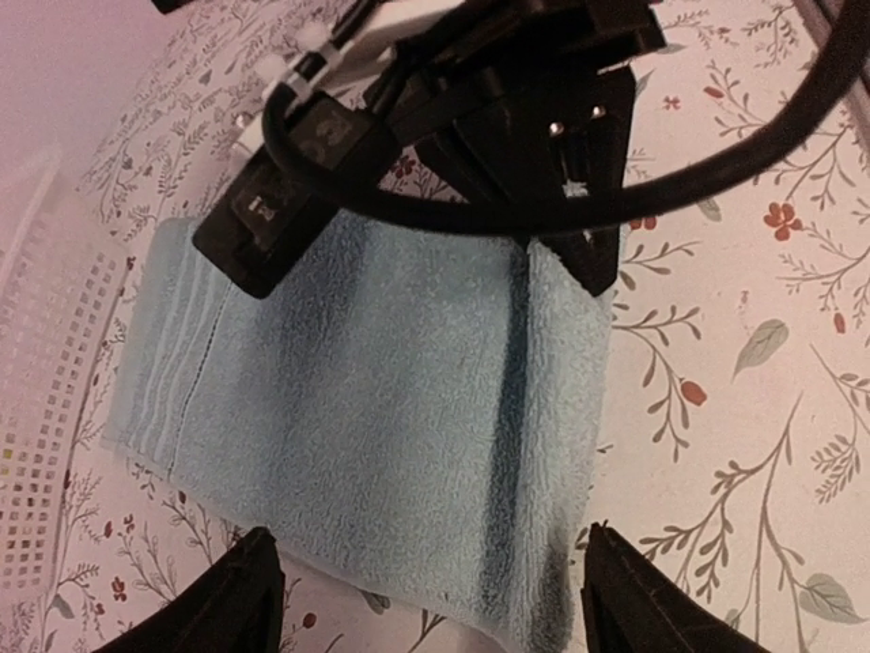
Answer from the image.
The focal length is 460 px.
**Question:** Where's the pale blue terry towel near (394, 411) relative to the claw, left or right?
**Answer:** The answer is left.

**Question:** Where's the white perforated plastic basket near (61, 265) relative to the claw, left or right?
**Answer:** The answer is left.

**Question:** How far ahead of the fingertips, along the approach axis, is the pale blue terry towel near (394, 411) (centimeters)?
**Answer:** The pale blue terry towel near (394, 411) is 7.6 cm ahead.

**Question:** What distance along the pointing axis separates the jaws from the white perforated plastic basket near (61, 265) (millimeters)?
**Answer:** Looks like 163 mm.

